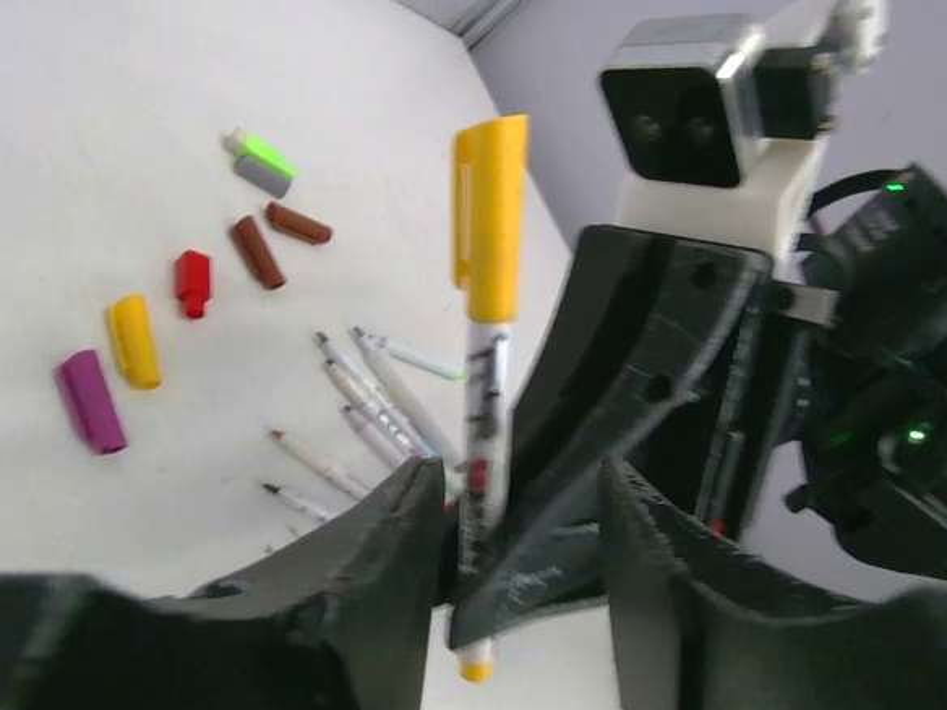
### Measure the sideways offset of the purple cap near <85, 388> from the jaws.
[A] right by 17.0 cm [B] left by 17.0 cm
B

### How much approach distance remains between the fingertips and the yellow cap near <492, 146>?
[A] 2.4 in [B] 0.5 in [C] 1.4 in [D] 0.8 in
C

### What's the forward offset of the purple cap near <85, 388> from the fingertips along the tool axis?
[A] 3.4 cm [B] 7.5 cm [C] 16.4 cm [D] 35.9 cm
B

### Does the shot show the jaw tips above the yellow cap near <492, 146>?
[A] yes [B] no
B

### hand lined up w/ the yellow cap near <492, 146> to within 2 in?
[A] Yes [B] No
B

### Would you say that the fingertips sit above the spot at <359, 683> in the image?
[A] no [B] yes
B

